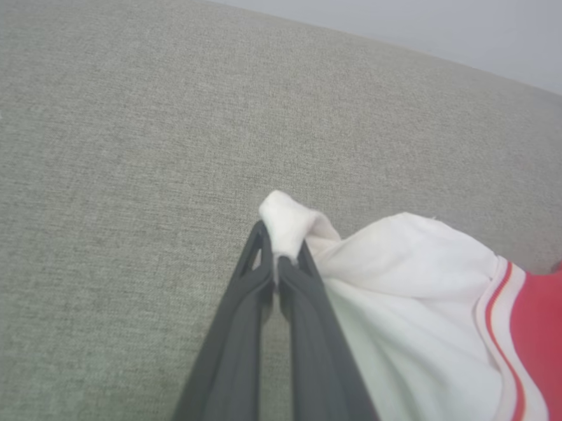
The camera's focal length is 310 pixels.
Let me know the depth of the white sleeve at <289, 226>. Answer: Approx. 9.0 centimetres.
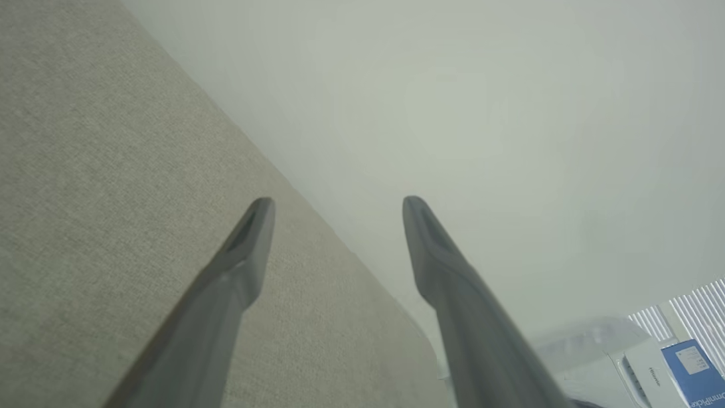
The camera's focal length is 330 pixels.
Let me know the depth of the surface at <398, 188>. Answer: Approx. 70.4 centimetres.
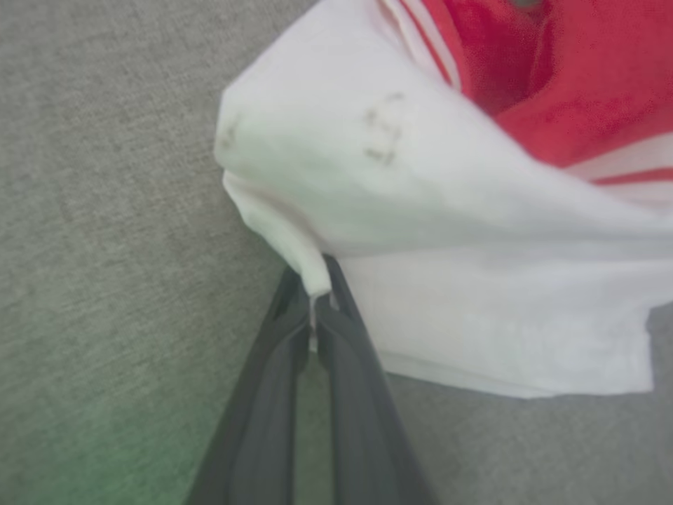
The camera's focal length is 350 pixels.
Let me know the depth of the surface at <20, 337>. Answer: Approx. 7.8 centimetres.
